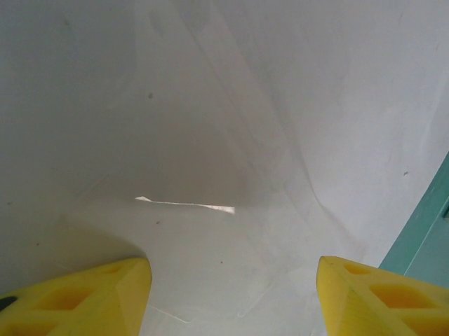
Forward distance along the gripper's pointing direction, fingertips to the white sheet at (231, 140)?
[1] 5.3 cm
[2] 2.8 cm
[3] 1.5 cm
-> 3
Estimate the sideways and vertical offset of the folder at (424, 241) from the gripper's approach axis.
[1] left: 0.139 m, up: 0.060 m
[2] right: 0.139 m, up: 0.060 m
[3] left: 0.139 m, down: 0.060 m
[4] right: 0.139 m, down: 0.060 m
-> 4
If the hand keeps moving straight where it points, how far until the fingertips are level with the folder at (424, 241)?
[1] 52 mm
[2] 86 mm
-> 2
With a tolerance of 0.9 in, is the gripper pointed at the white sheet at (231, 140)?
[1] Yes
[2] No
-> 2
